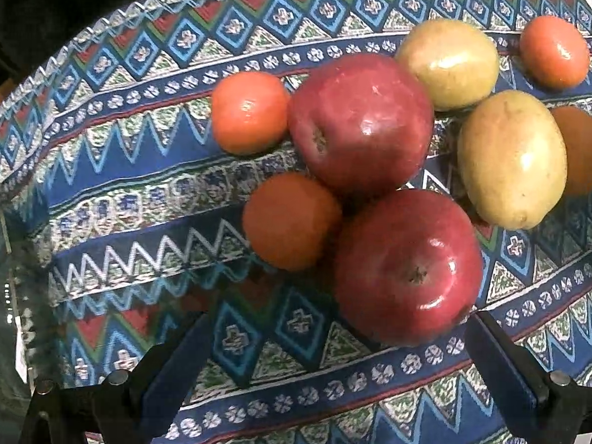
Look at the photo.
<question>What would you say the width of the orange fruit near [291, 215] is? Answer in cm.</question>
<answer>4.1</answer>
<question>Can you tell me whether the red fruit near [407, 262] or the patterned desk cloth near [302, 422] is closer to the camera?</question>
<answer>red fruit</answer>
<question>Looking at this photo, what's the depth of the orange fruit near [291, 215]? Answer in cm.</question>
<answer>12.9</answer>
